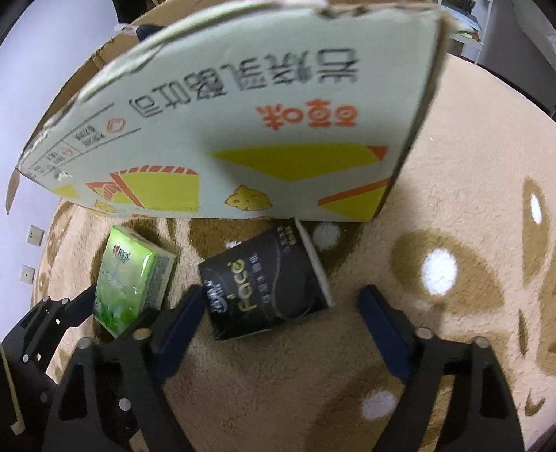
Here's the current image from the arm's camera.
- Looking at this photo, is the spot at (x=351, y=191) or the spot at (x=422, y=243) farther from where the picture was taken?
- The more distant is the spot at (x=422, y=243).
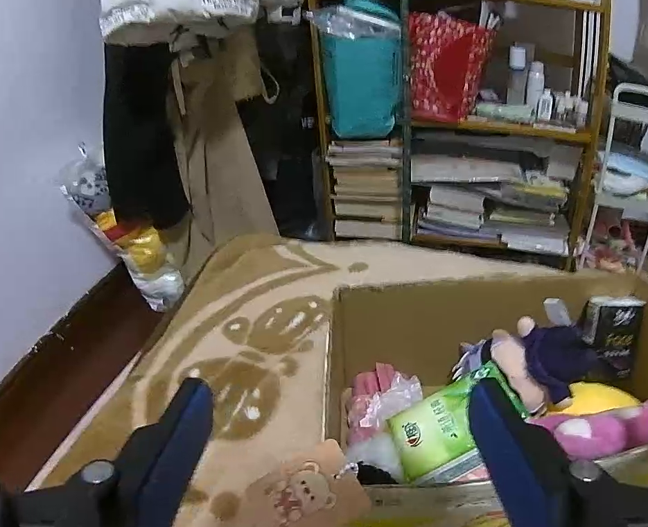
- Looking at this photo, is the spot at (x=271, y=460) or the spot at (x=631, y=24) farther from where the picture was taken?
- The more distant is the spot at (x=631, y=24).
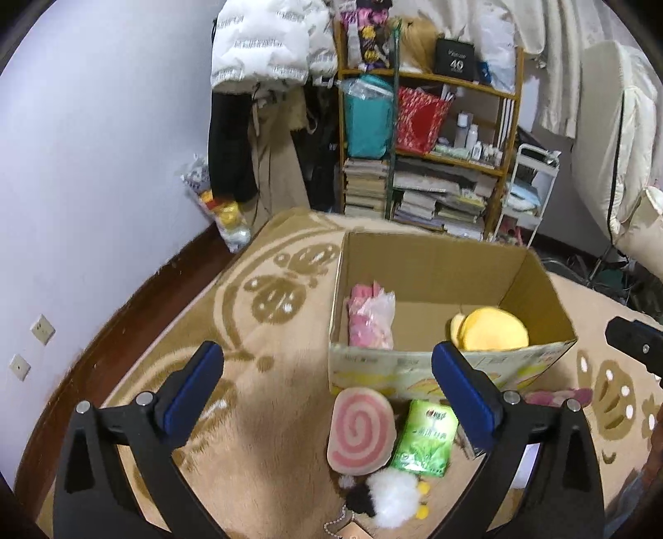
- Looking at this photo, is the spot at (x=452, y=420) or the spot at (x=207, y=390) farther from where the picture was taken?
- The more distant is the spot at (x=452, y=420).
